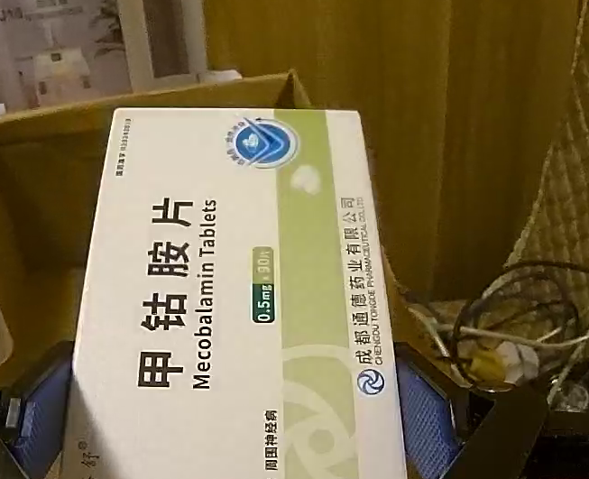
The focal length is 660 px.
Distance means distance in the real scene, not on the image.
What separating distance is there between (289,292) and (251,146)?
0.135 feet

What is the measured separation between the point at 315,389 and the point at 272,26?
0.673m

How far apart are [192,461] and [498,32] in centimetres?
80.2

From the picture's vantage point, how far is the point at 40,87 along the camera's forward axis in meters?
0.588

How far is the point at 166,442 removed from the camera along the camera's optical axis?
0.118 metres

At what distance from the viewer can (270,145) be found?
6.33 inches

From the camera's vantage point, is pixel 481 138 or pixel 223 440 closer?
pixel 223 440

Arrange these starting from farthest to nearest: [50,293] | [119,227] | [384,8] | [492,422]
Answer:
1. [384,8]
2. [50,293]
3. [119,227]
4. [492,422]

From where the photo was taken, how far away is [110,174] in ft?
0.500

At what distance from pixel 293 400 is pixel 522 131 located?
855 mm

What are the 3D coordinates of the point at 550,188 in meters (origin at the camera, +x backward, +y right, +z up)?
(-0.816, 0.326, 0.061)

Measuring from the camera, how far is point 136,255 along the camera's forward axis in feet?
0.461

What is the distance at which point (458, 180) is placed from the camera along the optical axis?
0.919m

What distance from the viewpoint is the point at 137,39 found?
1.977 feet

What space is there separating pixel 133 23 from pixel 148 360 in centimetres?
53.3

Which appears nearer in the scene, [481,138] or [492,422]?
[492,422]

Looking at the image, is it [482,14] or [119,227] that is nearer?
[119,227]

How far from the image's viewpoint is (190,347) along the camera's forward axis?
0.423 ft

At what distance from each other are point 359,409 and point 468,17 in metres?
0.755

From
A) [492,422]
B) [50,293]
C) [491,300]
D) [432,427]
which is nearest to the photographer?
[492,422]

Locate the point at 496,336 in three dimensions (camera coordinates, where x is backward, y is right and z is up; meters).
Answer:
(-0.736, 0.228, -0.111)

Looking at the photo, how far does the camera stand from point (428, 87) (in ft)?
2.714

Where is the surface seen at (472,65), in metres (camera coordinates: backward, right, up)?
(-0.823, 0.229, 0.218)
